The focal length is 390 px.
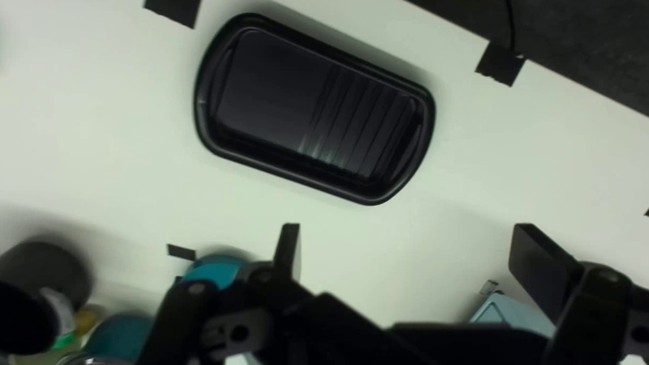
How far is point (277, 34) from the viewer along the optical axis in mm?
399

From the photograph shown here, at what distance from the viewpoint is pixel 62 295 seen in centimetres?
43.1

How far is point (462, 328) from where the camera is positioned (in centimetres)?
9.5

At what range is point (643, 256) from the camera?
576 millimetres

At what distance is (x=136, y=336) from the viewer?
51.4 centimetres

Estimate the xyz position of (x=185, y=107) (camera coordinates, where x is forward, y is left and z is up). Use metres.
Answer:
(0.432, 0.153, 0.083)

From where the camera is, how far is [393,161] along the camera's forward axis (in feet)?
1.559

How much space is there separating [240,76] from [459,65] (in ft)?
0.796

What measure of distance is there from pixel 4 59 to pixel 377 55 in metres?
0.382

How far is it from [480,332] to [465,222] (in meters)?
0.460

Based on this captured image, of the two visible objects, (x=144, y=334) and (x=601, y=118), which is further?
(x=144, y=334)

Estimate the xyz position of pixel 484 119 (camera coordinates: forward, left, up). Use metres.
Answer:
(0.466, -0.191, 0.075)

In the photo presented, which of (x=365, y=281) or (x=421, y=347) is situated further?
(x=365, y=281)

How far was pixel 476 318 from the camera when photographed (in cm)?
58.0

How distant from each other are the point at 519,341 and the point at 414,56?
38.5cm

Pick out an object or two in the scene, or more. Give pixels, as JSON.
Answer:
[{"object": "pan", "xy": [212, 274]}]

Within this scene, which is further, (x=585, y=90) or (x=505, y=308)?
(x=505, y=308)

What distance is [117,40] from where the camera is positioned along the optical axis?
39.8 centimetres
